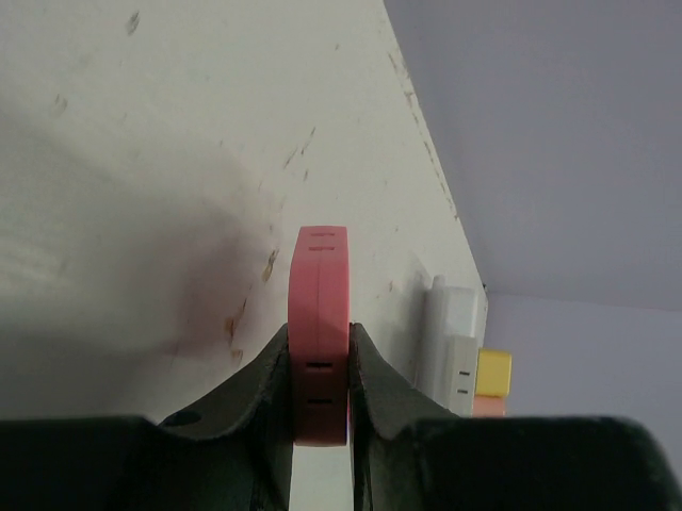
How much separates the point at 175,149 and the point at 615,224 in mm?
589

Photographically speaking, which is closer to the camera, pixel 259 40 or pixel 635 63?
pixel 259 40

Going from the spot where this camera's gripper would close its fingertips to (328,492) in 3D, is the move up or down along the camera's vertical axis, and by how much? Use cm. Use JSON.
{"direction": "down", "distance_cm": 12.1}

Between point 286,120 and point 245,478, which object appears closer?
point 245,478

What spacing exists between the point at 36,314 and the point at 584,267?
0.783 meters

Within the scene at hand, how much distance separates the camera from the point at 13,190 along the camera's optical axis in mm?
95

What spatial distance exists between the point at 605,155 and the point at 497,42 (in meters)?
0.190

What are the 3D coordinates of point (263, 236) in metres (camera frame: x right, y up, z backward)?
(-0.036, 0.010, -0.180)

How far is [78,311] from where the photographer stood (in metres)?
0.110

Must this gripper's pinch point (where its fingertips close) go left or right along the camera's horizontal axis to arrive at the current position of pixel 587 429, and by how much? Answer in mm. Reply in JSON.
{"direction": "right", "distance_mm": 28}

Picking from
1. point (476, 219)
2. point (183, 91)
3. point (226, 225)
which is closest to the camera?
point (183, 91)

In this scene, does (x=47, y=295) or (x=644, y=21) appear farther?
(x=644, y=21)

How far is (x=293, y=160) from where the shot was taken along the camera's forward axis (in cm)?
19.5

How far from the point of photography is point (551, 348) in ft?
2.922

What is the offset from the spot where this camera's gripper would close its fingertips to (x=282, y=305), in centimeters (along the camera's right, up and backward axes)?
(-2.3, 0.3, -4.9)

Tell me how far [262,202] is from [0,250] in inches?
3.80

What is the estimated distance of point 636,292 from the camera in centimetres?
77.1

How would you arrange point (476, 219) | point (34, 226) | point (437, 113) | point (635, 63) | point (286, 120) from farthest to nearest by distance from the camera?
1. point (476, 219)
2. point (437, 113)
3. point (635, 63)
4. point (286, 120)
5. point (34, 226)

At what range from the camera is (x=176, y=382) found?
14.2cm

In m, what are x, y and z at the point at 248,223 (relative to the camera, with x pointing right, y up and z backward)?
(-0.040, 0.015, -0.170)

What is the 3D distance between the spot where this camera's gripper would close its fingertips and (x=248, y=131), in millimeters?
83

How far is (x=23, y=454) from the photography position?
32mm

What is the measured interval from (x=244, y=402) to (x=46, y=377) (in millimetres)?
61

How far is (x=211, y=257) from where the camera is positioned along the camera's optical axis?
0.153 metres

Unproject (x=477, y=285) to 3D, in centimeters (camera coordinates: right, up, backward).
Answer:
(23.5, -4.8, -74.9)

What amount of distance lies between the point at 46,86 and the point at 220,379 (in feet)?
0.364

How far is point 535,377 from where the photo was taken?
2.893 feet
